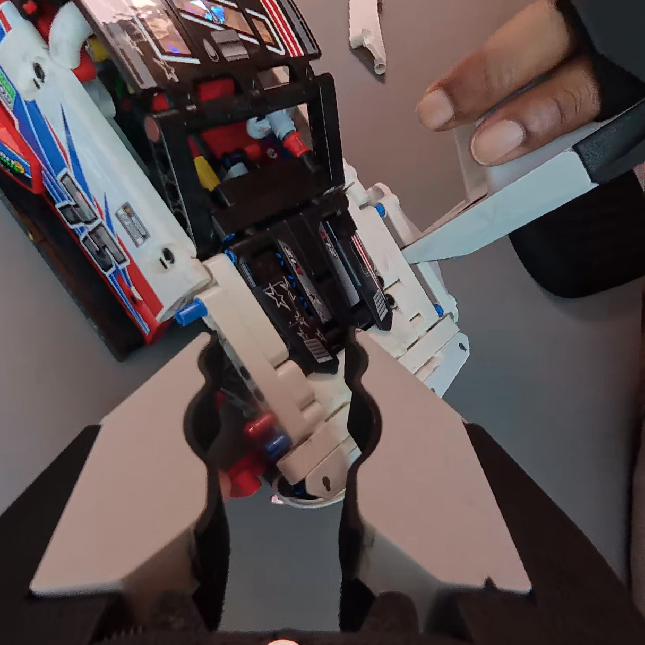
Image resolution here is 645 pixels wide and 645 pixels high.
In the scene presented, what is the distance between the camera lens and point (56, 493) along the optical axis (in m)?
0.069

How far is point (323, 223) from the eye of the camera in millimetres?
152

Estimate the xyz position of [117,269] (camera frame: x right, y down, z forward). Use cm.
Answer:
(-6.7, -1.6, 13.7)

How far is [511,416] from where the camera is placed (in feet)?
0.815

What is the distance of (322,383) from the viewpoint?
140 mm

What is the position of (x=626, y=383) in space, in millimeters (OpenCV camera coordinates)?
(215, 47, 322)

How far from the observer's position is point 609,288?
354 mm

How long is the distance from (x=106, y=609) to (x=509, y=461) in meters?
0.075

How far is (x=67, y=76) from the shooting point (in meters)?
0.124

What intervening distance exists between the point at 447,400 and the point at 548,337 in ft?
0.355

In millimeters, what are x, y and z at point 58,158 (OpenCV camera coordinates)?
(-81, -49, 131)

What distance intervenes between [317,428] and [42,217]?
12.0 centimetres

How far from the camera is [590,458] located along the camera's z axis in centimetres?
27.1

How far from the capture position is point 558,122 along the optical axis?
0.150 metres

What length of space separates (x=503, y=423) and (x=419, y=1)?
0.311 metres

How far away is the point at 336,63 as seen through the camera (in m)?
0.278
